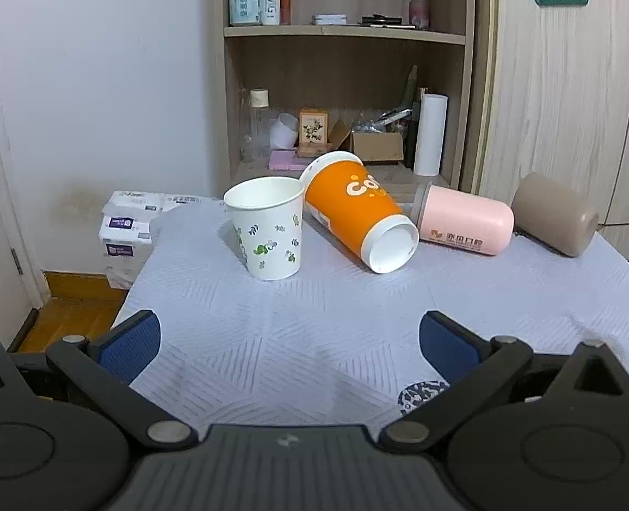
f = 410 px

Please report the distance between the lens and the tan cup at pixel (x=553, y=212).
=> 42.6 cm
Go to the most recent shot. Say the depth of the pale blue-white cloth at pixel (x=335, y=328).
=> 33.0 cm
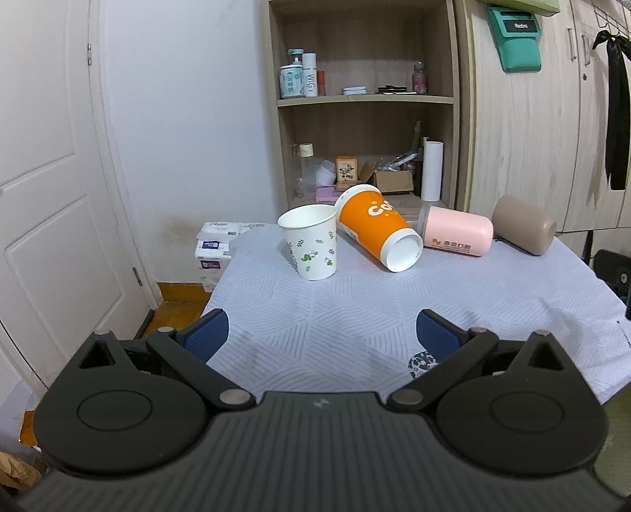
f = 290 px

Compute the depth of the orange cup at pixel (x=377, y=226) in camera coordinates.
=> 38.5 cm
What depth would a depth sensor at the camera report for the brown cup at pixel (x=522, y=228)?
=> 38.9 cm
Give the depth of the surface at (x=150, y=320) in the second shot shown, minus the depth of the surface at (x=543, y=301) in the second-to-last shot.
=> 97.2 cm
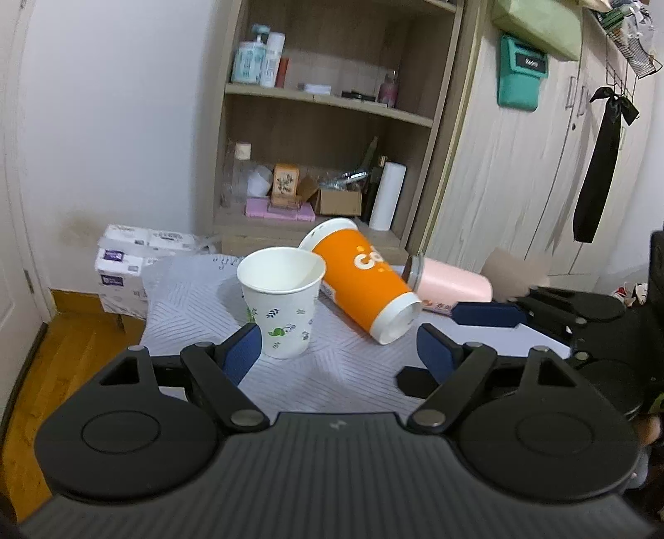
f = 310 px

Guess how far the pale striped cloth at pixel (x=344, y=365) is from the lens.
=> 27.6 cm
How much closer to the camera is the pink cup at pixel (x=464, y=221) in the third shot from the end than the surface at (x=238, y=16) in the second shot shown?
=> 41.1 cm
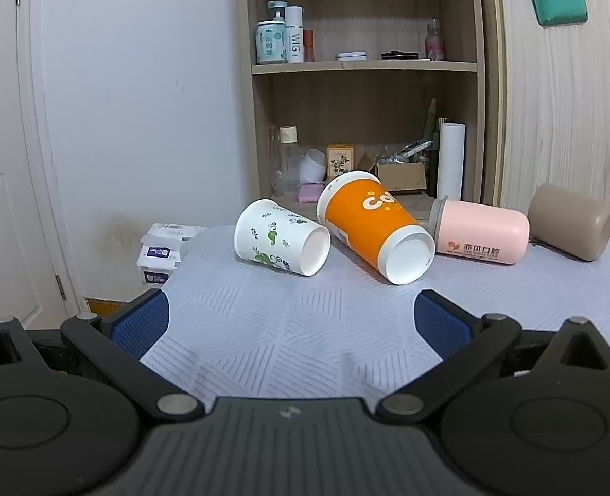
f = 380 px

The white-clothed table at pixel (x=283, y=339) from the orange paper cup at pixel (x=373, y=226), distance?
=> 14.6 cm
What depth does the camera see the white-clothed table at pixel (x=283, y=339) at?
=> 30.4 cm
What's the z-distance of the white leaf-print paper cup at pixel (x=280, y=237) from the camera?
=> 37.6 cm
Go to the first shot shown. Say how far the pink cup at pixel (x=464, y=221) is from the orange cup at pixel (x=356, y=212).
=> 12.2 cm
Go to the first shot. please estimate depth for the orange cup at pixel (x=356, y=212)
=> 39.4 cm
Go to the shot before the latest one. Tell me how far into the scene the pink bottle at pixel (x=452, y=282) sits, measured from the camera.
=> 35.4 cm
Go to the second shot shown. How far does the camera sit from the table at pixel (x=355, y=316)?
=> 31.5 cm
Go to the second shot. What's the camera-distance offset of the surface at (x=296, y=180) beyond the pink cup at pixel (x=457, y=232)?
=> 52.0 cm
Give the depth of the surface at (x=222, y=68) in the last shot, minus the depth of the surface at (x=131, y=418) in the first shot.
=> 94.3 cm
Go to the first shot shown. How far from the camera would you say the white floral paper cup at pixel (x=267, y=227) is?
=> 34.6 cm
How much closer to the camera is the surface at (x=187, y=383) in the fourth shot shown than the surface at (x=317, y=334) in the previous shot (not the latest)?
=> 5.5 cm
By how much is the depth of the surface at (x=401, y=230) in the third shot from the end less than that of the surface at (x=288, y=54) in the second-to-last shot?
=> 35.8 cm
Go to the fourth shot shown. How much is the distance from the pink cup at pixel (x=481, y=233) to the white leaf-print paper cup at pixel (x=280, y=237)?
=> 21.3 cm
